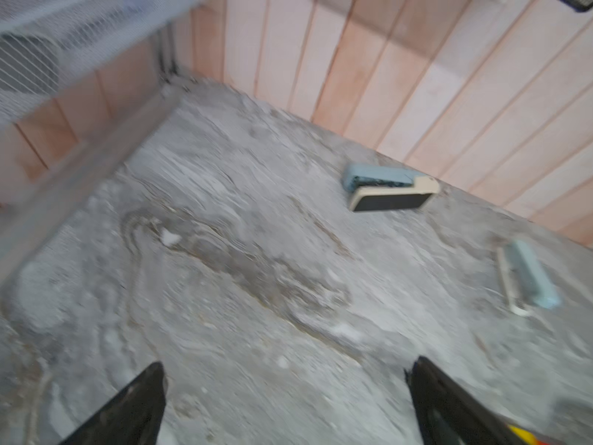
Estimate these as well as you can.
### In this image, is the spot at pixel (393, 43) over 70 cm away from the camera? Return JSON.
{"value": false}

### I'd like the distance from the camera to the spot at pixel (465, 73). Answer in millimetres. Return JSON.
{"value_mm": 380}

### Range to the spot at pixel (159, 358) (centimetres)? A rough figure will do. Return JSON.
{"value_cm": 22}

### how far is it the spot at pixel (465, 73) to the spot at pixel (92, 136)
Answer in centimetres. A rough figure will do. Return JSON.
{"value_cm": 54}

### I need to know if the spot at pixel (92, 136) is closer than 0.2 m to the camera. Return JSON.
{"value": false}

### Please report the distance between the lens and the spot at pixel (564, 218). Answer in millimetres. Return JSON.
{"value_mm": 510}

